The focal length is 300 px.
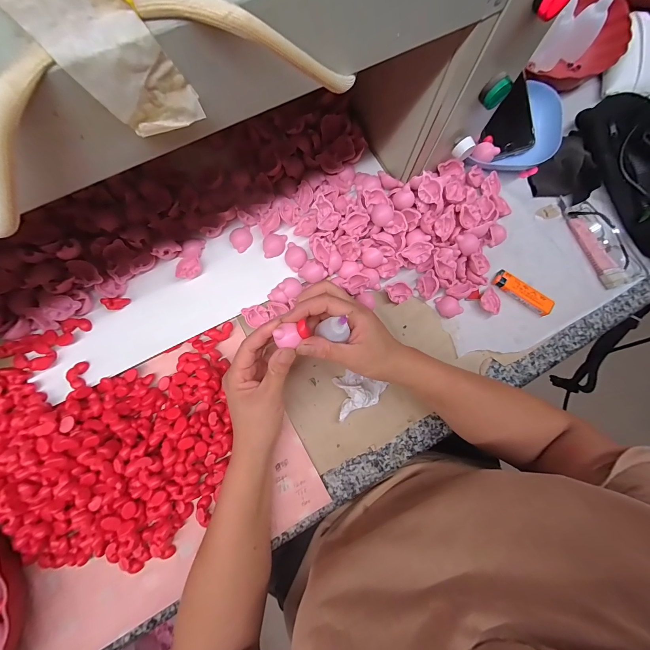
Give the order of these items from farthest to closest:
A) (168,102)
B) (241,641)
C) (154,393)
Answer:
(154,393) > (241,641) > (168,102)

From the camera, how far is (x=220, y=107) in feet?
0.58

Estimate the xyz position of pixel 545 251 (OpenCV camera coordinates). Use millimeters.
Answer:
(310, -104, 424)

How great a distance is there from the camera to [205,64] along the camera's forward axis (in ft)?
0.52

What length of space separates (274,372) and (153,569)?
0.27 metres

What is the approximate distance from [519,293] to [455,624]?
0.36m

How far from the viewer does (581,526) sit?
201 mm

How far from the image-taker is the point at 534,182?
0.45m

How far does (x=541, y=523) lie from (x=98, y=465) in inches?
15.49

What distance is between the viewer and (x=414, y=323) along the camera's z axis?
1.313 feet

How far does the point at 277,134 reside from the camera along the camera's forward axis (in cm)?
39.8

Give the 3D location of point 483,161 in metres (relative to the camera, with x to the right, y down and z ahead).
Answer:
(0.225, -0.232, 0.429)

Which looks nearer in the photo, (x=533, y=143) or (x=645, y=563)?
(x=645, y=563)

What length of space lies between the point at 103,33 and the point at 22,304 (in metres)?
0.35

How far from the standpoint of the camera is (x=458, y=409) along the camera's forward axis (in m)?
0.33

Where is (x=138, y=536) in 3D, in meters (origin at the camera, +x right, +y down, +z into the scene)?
(-0.199, 0.226, 0.321)

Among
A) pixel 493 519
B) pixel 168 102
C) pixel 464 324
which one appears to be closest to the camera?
pixel 168 102

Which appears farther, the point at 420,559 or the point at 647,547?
the point at 420,559

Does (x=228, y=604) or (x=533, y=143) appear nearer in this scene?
(x=228, y=604)

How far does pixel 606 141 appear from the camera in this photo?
435 mm

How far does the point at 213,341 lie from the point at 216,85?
26.9 cm

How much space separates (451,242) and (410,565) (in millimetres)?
362

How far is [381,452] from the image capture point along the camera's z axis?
366 millimetres
